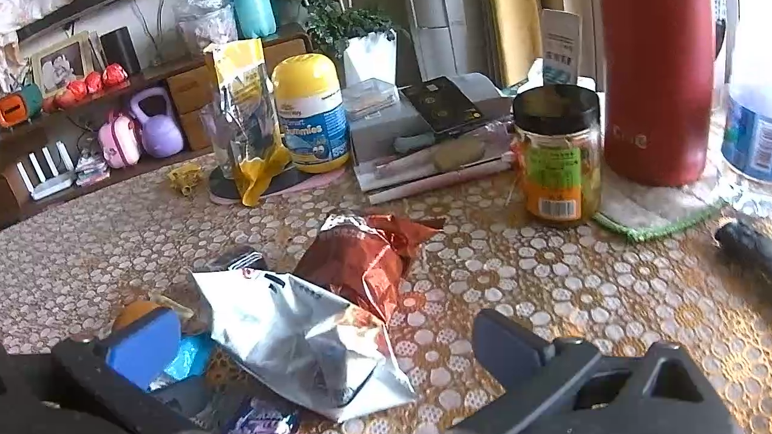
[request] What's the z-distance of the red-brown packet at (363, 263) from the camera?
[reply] Around 0.231 meters.
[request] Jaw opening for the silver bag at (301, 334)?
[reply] Around 0.055 meters.
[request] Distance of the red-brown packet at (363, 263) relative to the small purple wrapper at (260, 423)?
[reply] Around 0.095 meters.
